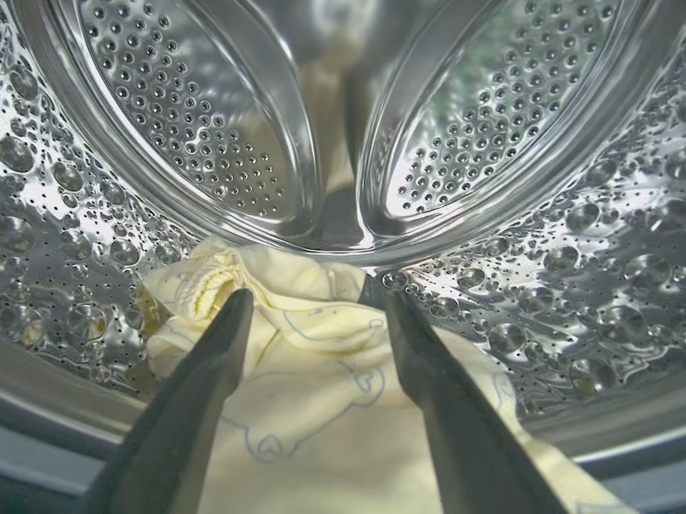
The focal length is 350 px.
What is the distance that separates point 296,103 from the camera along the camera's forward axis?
1.026 ft

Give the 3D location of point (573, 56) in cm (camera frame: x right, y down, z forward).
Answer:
(18.5, -16.1, 28.1)

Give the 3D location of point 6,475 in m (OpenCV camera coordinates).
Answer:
(-0.115, 0.075, 0.108)

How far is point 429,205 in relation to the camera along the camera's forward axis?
0.37 meters

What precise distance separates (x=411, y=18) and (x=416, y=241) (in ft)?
0.68

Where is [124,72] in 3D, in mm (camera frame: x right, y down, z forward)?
(-191, -163, 287)

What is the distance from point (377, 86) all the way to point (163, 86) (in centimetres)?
19.1

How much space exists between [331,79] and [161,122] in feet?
0.55

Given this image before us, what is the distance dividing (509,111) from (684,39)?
0.390 ft

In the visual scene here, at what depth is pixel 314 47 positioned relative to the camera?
276mm

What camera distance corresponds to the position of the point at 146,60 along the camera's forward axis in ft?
0.93

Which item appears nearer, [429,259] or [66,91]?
[66,91]

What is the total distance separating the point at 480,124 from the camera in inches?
12.59

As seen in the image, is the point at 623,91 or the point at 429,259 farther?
the point at 429,259

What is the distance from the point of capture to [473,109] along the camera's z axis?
12.26 inches

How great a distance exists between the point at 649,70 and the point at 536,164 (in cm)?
10.0

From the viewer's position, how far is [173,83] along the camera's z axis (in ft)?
0.98

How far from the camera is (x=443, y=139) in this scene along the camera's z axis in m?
0.33

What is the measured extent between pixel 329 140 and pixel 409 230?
129mm

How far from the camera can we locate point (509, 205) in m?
0.34
